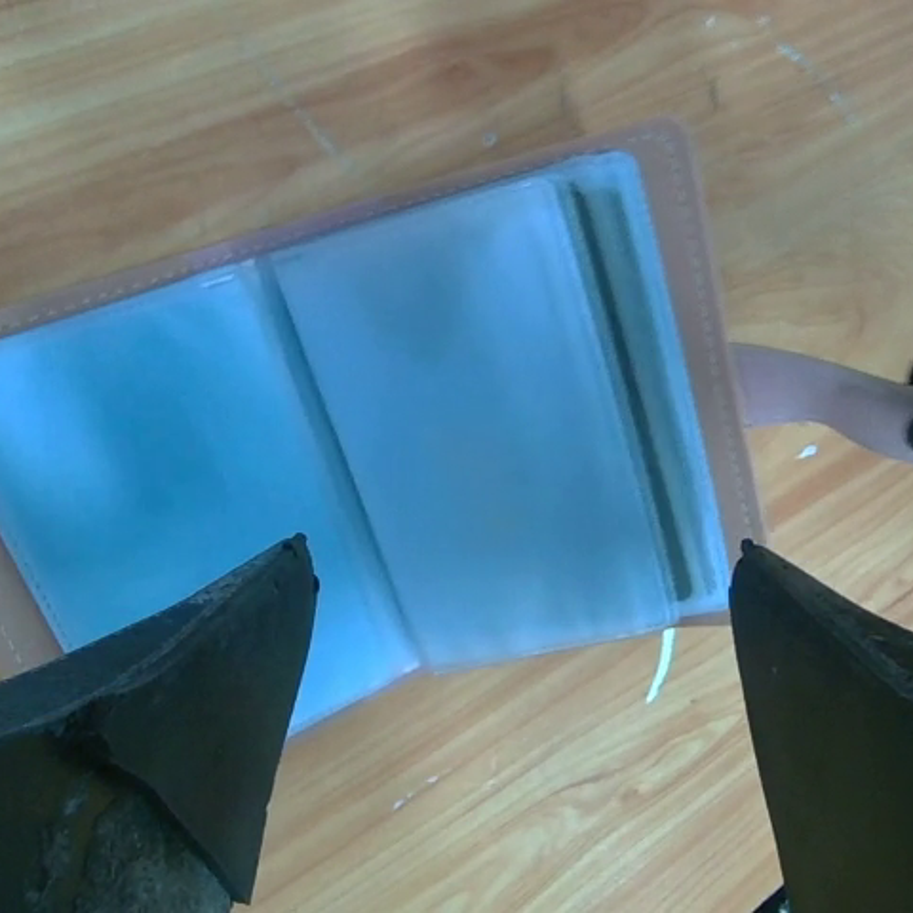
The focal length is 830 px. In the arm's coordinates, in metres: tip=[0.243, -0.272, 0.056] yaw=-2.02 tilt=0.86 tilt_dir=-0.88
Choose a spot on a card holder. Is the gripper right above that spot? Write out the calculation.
Card holder: at (339, 421)
Where the gripper would land: (473, 536)
Offset right in the image ~ -0.026 m
Offset up in the image ~ 0.023 m
Image right, in the arm's axes = (cos(yaw), sin(yaw)) = (cos(-2.02), sin(-2.02)) = (-0.434, -0.901)
Image up, in the arm's axes = (-sin(yaw), cos(yaw)) = (0.901, -0.434)
Move = offset right * image right + offset up * image up = -0.026 * (-0.434, -0.901) + 0.023 * (0.901, -0.434) = (0.032, 0.013) m
Goal = tip + move = (0.243, -0.272) + (0.032, 0.013) = (0.275, -0.259) m
Length of the move = sqrt(0.032**2 + 0.013**2) = 0.035 m
Lined up (within 0.02 m)? 0.035 >= 0.02, so no
